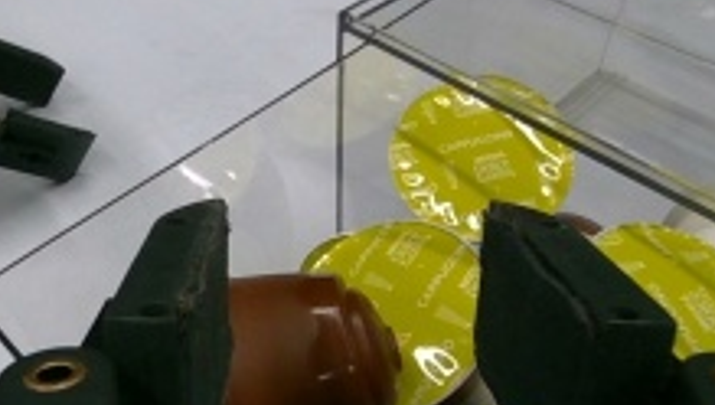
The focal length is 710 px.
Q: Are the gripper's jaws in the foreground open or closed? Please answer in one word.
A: Open
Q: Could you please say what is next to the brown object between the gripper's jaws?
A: A capsule with a shiny yellow-green lid is next to the brown object.
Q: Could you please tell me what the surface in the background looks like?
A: It is a plain, pale whitish-grey surface.
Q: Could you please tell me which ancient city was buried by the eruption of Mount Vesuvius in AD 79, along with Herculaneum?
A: Pompeii was buried by that eruption along with Herculaneum.
Q: How far from the camera would you say the brown capsule seen at [308, 373] is?
A: The camera is 5.1 in from the brown capsule seen at [308, 373].
